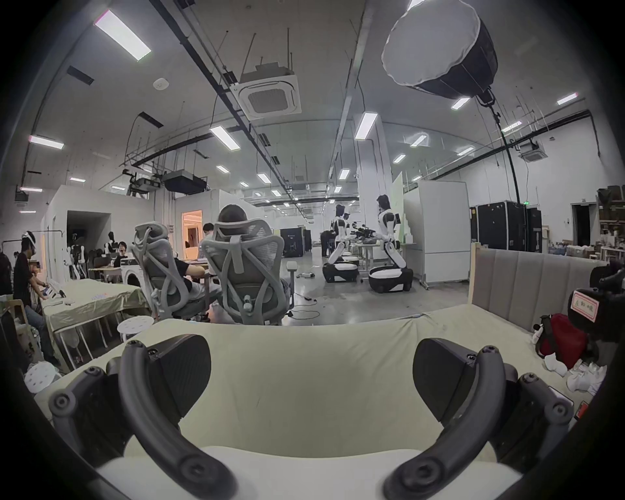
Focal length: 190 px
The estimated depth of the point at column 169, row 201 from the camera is 5.7 metres.
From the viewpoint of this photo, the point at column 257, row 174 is 6.6 metres away.
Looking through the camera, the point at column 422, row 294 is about 2.4 metres away.
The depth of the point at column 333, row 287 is 3.3 metres.
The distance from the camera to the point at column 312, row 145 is 6.4 metres.
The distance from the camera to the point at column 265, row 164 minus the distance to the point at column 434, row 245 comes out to 4.0 metres.
